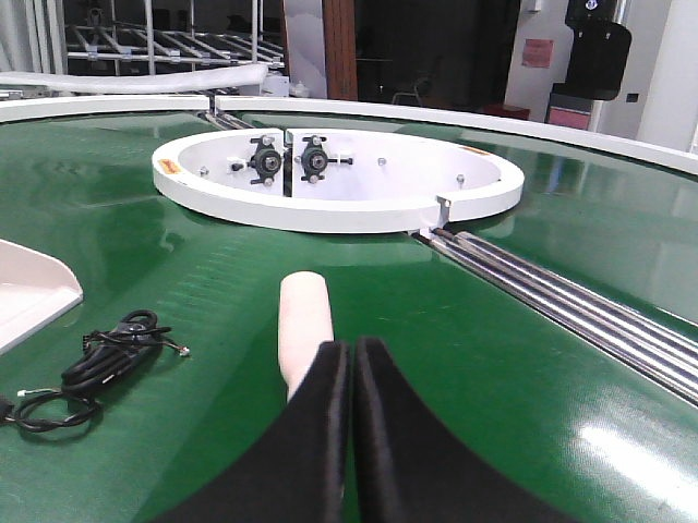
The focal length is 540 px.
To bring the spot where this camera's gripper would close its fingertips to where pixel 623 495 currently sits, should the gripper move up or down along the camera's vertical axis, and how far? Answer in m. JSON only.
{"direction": "down", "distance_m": 0.121}

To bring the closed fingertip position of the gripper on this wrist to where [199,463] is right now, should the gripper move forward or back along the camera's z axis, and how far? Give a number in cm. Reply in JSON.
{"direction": "forward", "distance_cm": 21.2}

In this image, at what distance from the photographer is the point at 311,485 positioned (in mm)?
66

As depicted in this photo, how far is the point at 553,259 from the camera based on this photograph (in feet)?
2.261

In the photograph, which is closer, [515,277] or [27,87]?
[515,277]

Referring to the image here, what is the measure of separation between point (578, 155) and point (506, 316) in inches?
38.34

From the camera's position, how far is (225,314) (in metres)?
0.502

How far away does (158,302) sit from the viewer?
514 millimetres

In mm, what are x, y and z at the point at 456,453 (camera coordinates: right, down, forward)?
(15, 29, 75)

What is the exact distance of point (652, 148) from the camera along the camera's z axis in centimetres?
133.8

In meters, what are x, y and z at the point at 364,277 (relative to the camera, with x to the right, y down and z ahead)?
(0.018, 0.035, 0.597)

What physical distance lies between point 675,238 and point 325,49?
1629mm

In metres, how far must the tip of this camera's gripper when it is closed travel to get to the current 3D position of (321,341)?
0.248

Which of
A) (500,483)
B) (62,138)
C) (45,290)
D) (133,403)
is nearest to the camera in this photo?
(500,483)

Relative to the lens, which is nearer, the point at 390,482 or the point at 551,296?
the point at 390,482

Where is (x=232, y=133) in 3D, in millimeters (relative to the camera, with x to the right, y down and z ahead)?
(-234, -228, 1106)

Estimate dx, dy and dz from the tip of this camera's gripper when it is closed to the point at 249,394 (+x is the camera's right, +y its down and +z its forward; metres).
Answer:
(-0.072, 0.079, 0.277)

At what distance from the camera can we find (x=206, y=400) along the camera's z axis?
0.388 metres

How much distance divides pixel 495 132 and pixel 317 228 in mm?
1099

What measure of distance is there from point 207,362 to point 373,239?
32.4 centimetres

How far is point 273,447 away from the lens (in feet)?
0.252

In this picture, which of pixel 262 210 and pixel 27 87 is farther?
pixel 27 87

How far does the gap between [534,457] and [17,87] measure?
2.019 metres

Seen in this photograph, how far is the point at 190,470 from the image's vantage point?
0.327 m

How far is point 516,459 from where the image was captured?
0.354m

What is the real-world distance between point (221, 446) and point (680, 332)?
1.455ft

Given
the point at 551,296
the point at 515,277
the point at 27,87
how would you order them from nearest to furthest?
the point at 551,296
the point at 515,277
the point at 27,87
